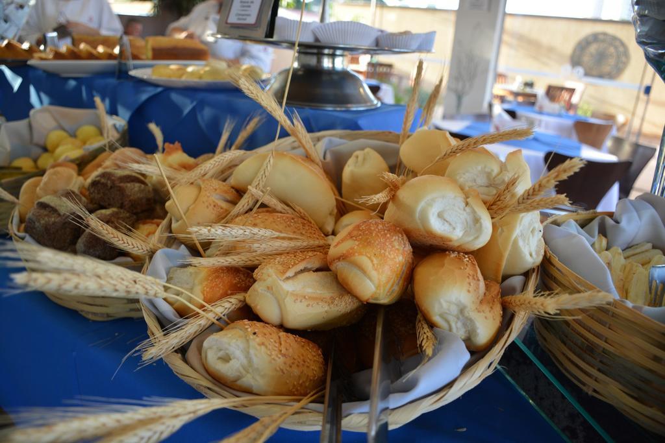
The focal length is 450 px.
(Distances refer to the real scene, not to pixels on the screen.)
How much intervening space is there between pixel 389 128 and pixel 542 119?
9.63 feet

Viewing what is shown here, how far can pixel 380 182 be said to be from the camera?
0.73 metres

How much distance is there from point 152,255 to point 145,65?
1547mm

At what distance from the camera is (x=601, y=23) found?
7.23 m

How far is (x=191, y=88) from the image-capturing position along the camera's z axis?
1468 mm

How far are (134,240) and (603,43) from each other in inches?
339

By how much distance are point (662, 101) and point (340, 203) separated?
25.0 feet

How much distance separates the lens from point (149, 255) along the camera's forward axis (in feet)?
2.12

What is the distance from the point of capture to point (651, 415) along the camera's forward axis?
1.58 feet

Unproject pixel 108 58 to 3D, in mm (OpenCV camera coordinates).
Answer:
(-964, -702, 1942)

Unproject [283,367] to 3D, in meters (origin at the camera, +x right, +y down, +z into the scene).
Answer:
(-0.05, 0.15, 0.46)

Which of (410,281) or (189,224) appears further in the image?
(189,224)

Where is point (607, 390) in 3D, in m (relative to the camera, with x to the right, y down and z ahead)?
(0.32, 0.20, 0.52)

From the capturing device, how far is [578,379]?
0.56 m

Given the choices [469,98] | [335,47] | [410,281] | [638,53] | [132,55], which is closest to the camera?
[410,281]

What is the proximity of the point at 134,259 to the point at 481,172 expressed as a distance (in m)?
0.60

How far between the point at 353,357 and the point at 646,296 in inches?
15.0

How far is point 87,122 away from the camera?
145cm

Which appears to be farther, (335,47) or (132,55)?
(132,55)

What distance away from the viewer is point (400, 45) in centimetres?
116

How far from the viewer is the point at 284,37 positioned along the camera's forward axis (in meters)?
1.16

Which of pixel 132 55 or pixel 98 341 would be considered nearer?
pixel 98 341

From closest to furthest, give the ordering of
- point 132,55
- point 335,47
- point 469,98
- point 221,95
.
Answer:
point 335,47 → point 221,95 → point 132,55 → point 469,98
